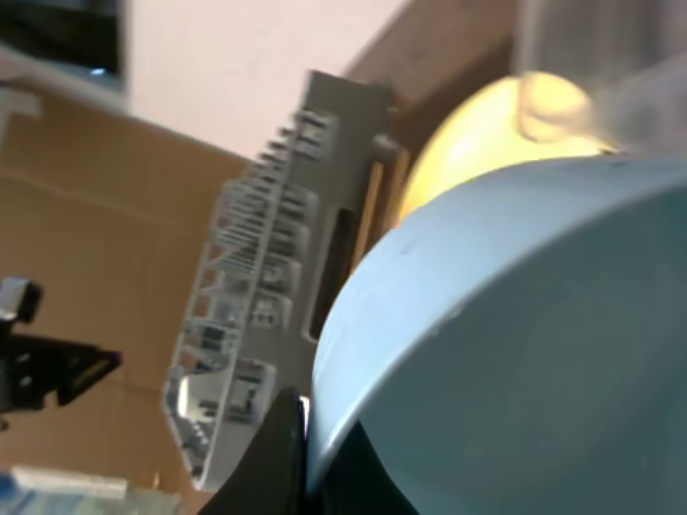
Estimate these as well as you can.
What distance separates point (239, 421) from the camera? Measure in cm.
Its depth is about 45cm.
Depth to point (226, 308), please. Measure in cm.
The depth is 90cm.
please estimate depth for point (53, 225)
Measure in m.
Maybe 0.96m.
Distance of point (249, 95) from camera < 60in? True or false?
True.
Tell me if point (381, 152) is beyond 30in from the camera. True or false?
False.
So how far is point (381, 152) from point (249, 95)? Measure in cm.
About 50cm, straight-line.
